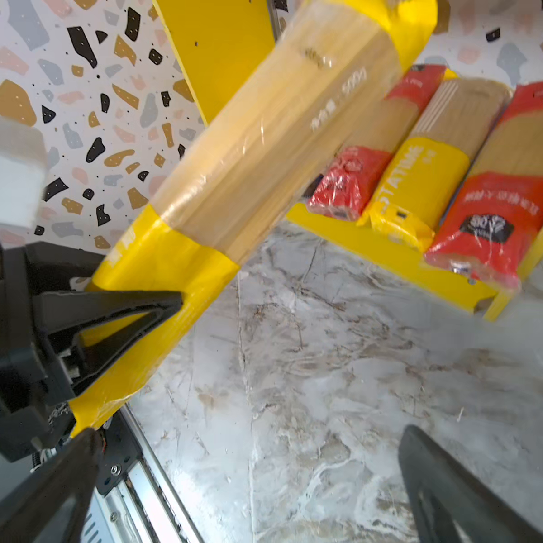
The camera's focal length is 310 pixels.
How far left or right, up or down, and forward or back must the fingertips move to reach the red pack at pixel (503, 204)? Report lengths in centimetres. Reply in plain English. Answer: 23.0 centimetres to the right, 1.2 centimetres up and 20.4 centimetres forward to get there.
